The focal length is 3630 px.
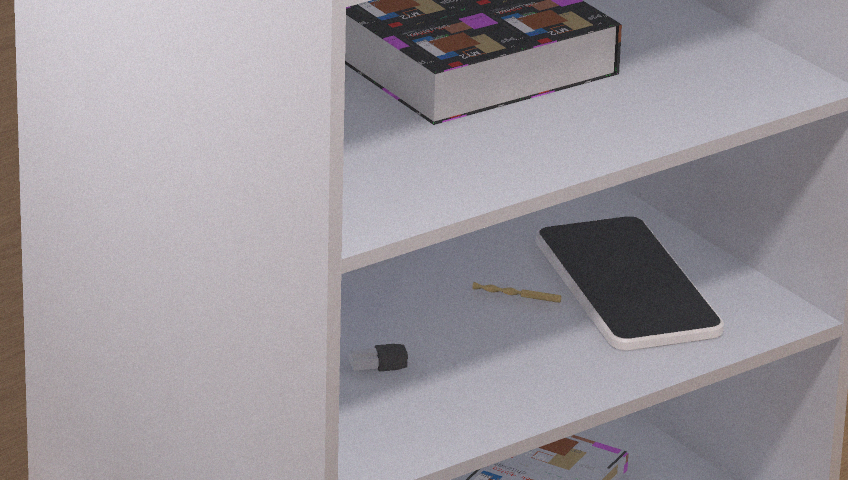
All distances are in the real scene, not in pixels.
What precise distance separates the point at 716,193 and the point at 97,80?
412 millimetres

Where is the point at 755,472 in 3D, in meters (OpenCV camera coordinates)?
(0.207, 0.145, 2.270)

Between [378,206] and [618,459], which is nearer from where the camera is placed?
[378,206]

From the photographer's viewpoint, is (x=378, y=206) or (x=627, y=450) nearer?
(x=378, y=206)

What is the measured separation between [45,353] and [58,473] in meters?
0.080

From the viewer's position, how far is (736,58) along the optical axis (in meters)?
2.122

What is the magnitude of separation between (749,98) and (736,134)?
4.6 centimetres

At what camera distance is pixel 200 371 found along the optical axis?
80.02 inches

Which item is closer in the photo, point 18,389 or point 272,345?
point 272,345

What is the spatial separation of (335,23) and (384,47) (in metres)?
0.239

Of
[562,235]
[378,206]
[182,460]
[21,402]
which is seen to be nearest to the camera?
[378,206]

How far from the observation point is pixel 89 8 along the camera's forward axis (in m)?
2.027

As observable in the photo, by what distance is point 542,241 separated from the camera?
2.225 metres

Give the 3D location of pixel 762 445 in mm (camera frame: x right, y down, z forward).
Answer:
(210, 128, 2257)

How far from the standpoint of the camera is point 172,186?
2003 millimetres

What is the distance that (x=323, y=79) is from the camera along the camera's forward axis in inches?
72.58

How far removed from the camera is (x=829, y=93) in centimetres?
208.4

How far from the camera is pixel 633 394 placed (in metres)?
2.080

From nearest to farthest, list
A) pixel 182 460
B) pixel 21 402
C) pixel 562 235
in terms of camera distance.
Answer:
pixel 182 460
pixel 562 235
pixel 21 402

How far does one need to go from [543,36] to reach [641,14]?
0.414 ft

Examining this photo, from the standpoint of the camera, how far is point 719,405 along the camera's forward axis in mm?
2283

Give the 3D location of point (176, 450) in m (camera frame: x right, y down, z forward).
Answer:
(-0.142, 0.121, 2.081)

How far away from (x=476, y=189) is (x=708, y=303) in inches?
9.75
